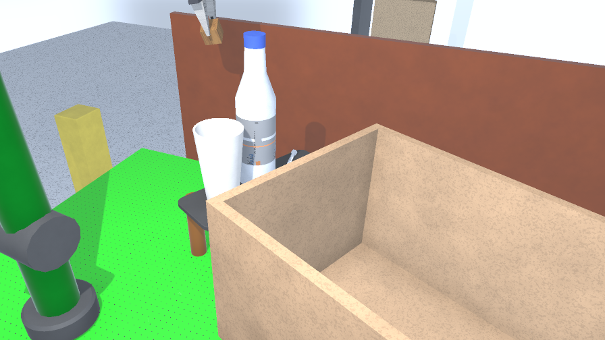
What distance separates point (346, 185) from the cup @ (219, 154)?
Options: 18.6 cm | 35.0 cm
18.6 cm
What distance separates the block @ (213, 32) from the bottle @ (256, 110)?
Options: 17.4 cm | 35.2 cm | 71.2 cm
17.4 cm
What distance separates point (303, 282) from point (441, 254)?
Options: 15.7 cm | 32.0 cm
32.0 cm
What distance separates point (232, 322) from point (313, 339)?
Options: 16.0 cm | 29.1 cm
16.0 cm
What distance separates point (433, 314) from point (553, 227)?
Options: 37.6 cm | 21.1 cm
21.1 cm
Could you estimate how far the cup @ (219, 154) is from the camera?
Options: 57.9 cm | 31.4 cm | 9.2 cm | 17.0 cm
57.9 cm
What's the z-distance of the bottle @ (256, 110) from the camera?
Options: 61.1 cm | 125.6 cm
61.1 cm
Give me the depth of the block @ (213, 32).
Options: 32.5 cm | 69.0 cm | 15.4 cm | 7.2 cm
69.0 cm
